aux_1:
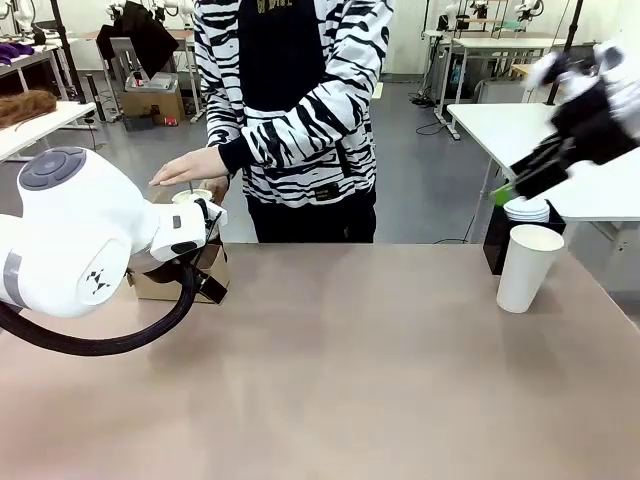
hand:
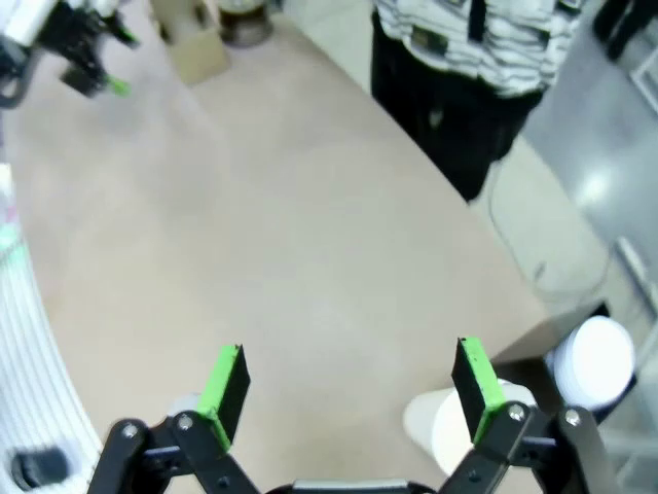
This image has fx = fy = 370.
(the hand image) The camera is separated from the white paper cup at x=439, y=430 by 26.2 cm.
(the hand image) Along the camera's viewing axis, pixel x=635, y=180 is 164.4 cm out.
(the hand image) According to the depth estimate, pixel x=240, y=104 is 54.4 cm from the camera.
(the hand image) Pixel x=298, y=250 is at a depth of 47.5 cm.
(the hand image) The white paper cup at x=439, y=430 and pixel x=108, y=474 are 25.1 cm apart.
